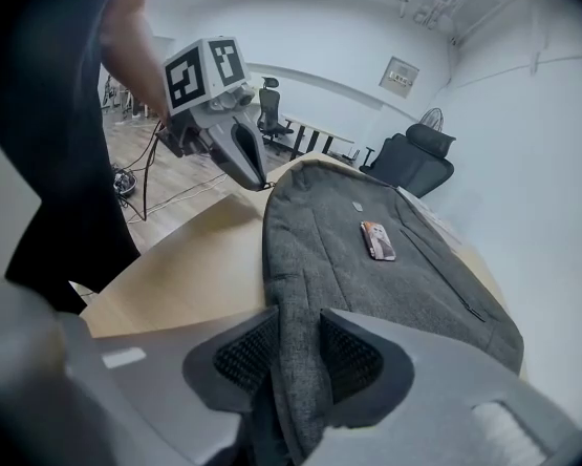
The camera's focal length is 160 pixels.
[request] Assess if the backpack at x=363, y=252 is at a larger distance from the camera than the spot at x=314, y=94.
[reply] No
[request] What's the length of the vector from the spot at x=288, y=130 to the backpack at x=363, y=252? Tell me briefly.
[reply] ~2.854 m
[request] Give me the range from the camera to the spot at x=288, y=130. Tell me briefly.
[reply] 2.412 m from the camera.
[request] Say how far the spot at x=401, y=221 is from the spot at x=187, y=185. Tell me briefly.
[reply] Estimated: 1.757 m.
[request] Could you check if the spot at x=212, y=136 is closer to the camera than 0.095 m?
[reply] No
